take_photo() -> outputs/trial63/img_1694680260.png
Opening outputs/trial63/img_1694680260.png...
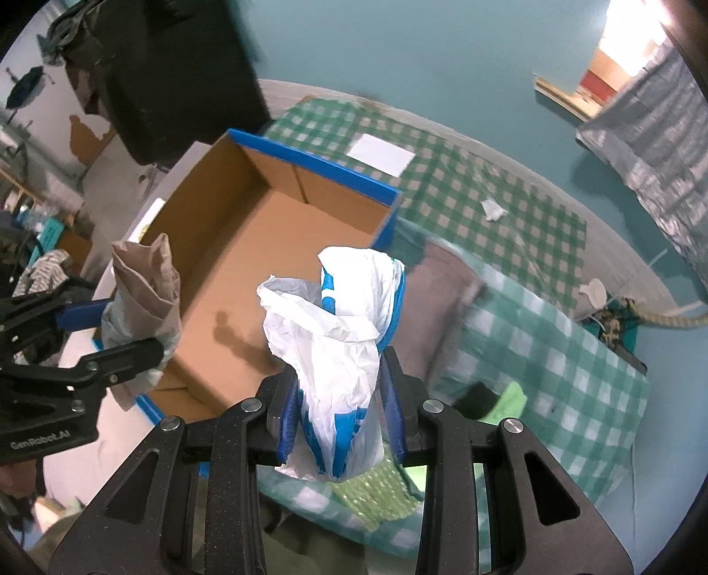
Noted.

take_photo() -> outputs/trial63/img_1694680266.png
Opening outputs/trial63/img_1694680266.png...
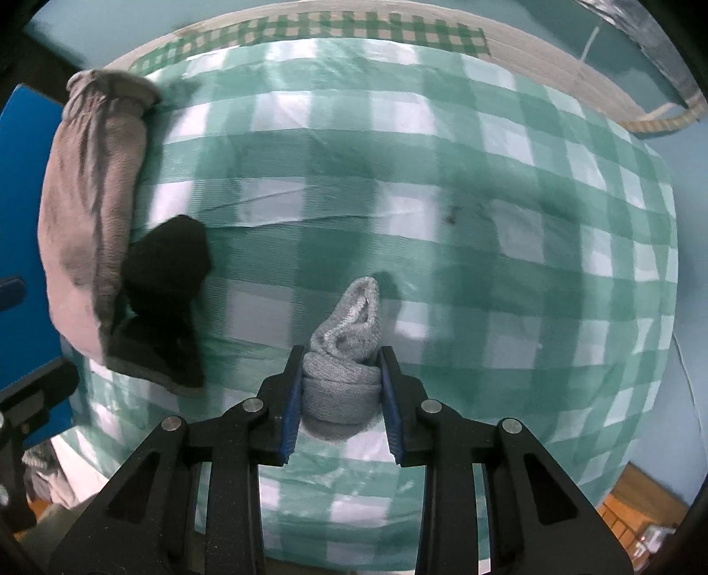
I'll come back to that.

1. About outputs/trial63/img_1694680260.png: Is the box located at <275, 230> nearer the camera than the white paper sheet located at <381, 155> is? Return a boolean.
true
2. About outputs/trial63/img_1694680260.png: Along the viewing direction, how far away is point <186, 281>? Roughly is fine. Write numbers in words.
thirty-four centimetres
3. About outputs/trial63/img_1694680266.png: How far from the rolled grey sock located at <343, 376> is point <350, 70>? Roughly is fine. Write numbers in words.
seventeen centimetres
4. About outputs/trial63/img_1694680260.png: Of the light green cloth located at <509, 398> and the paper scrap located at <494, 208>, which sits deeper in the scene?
the paper scrap
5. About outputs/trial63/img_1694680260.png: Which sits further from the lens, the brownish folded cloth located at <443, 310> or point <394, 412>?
the brownish folded cloth located at <443, 310>
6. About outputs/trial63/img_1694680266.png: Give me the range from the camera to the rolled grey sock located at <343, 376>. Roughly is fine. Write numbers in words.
ten centimetres
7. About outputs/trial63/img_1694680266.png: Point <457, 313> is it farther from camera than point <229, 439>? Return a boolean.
true
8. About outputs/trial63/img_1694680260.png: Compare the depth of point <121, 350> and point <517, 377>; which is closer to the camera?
point <121, 350>
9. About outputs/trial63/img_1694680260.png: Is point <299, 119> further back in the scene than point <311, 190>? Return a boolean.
true
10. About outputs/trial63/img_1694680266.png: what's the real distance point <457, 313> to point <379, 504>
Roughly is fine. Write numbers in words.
thirteen centimetres
